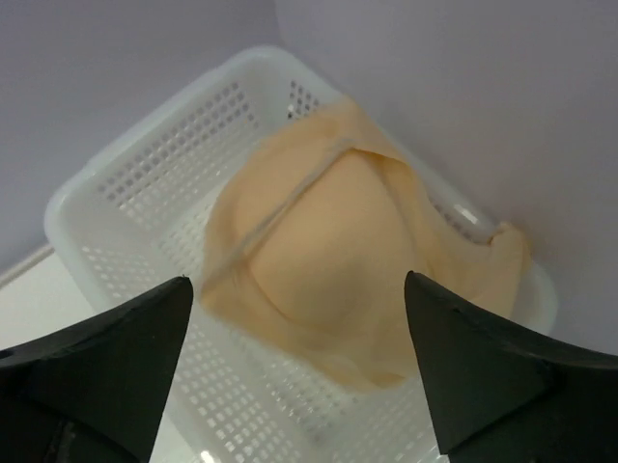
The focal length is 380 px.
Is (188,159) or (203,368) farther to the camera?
(188,159)

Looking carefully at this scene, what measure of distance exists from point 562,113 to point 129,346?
7.99 inches

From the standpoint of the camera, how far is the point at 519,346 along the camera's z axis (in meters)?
0.078

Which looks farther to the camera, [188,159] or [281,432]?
[188,159]

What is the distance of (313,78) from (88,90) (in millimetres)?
184

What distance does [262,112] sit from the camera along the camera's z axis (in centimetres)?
39.5

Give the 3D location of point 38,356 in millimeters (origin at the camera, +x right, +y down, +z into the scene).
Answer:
(-53, 24, 73)

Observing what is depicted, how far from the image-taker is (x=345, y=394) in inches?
13.65

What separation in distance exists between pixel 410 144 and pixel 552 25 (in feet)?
0.496

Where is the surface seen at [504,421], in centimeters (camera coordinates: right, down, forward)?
(3.8, 3.7, 7.5)

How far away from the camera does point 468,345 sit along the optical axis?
0.301 ft

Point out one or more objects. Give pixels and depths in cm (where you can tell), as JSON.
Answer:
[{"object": "white lattice basket", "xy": [145, 165], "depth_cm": 34.0}, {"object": "pale peach bra", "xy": [328, 250]}]

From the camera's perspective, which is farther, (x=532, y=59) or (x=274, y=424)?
(x=274, y=424)

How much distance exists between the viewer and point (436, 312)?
11.5 cm

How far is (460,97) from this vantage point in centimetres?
22.9

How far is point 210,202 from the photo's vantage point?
41.5 cm

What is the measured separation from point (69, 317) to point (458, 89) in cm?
40.7

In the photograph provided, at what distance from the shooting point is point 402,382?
328 millimetres
